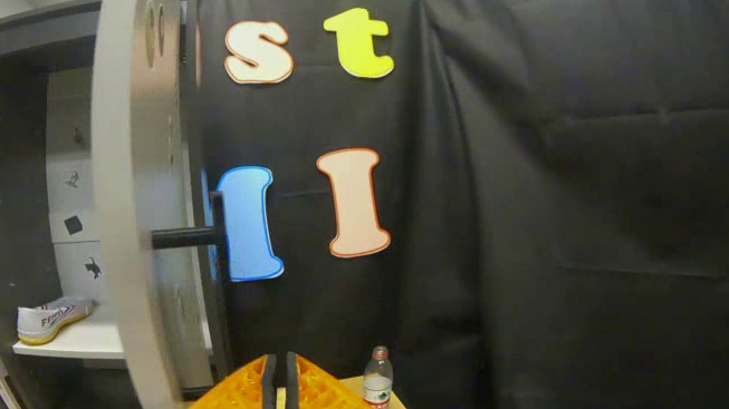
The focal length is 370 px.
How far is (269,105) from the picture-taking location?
86.1 centimetres

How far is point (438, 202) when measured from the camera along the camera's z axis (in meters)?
0.985

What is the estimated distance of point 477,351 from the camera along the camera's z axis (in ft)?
3.157

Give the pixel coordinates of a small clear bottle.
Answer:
(379, 380)

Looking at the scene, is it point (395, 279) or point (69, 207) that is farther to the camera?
point (395, 279)

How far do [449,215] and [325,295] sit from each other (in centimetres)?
41.3

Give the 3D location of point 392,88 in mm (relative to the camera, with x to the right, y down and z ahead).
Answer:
(89, -371, 983)

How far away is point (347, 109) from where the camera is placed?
36.90 inches

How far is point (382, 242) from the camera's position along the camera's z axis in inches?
37.58

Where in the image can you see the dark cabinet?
[7, 190]

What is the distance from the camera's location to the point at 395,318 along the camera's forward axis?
97.2 cm

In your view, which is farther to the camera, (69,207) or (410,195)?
(410,195)

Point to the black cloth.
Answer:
(571, 222)

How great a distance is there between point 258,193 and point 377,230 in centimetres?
32.7

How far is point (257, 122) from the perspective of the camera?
2.765ft

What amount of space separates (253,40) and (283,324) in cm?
84.7

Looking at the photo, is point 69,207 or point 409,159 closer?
point 69,207

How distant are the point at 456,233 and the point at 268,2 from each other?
906 millimetres

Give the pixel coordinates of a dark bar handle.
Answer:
[190, 239]

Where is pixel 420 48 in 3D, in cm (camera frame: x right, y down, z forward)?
(18.7, -52.9, 99.9)

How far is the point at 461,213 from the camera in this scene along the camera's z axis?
3.285ft
